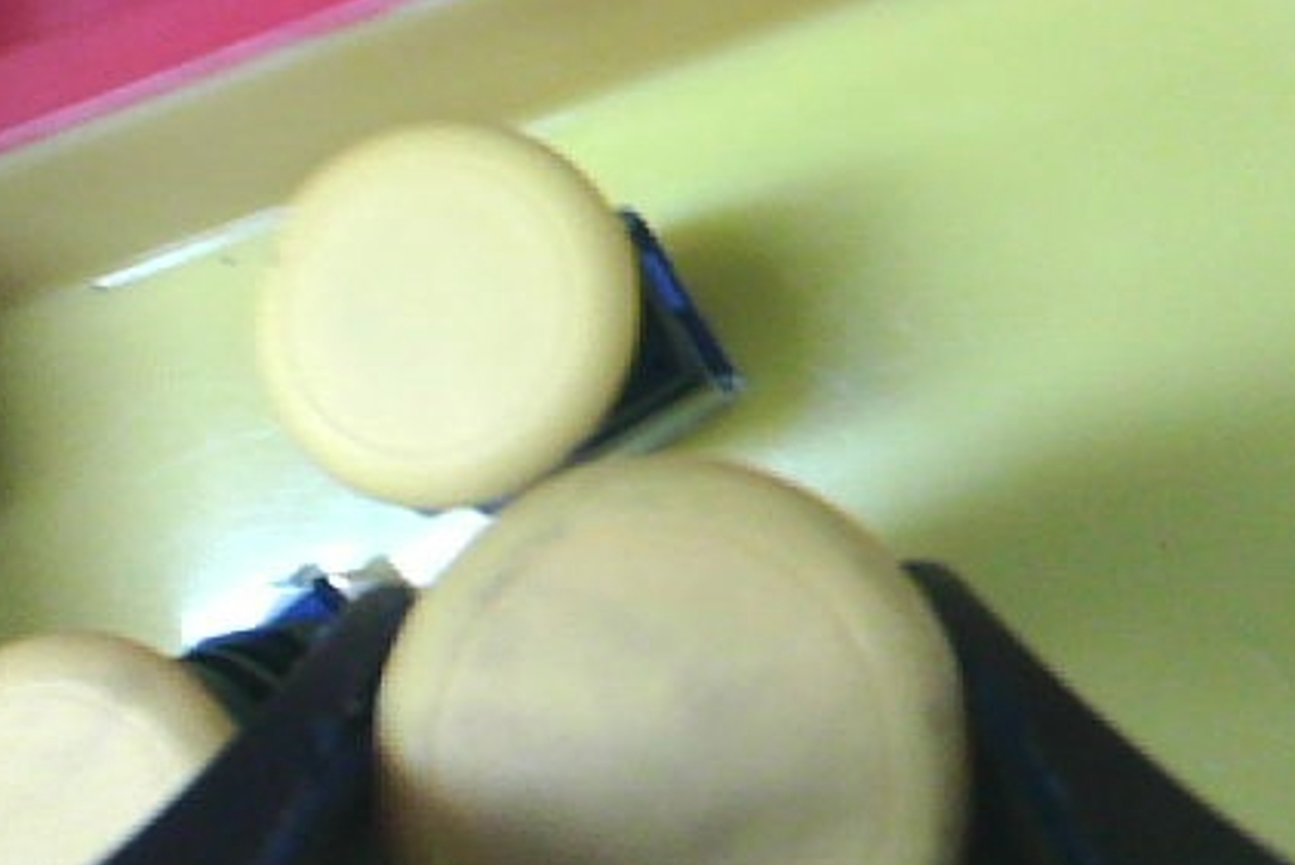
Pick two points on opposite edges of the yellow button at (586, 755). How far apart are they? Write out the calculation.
Real size ~ 3.4 cm
Edges: (382, 755), (964, 755)
Size in pixels = 964 - 382 = 582 px
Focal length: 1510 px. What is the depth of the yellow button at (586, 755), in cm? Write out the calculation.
Distance = focal length * real size / size in pixels = 1510 * 3.4 / 582 = 8.8 cm
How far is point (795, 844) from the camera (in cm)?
8.5
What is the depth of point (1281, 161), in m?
0.212
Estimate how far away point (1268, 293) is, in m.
0.209
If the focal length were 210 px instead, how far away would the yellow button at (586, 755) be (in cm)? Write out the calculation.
Distance = focal length * real size / size in pixels = 210 * 3.4 / 582 = 1.2 cm
